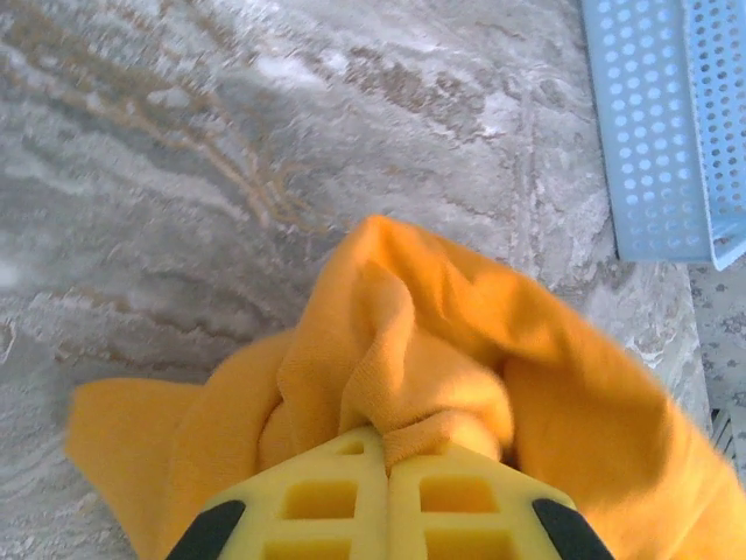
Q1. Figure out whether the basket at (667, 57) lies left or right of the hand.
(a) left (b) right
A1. (b) right

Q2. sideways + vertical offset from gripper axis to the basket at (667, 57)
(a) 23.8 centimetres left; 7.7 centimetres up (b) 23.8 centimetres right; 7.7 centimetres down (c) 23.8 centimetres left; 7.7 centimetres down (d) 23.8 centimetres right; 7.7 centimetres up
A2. (d) 23.8 centimetres right; 7.7 centimetres up

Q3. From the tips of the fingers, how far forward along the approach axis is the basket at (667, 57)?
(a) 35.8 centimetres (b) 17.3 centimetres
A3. (a) 35.8 centimetres

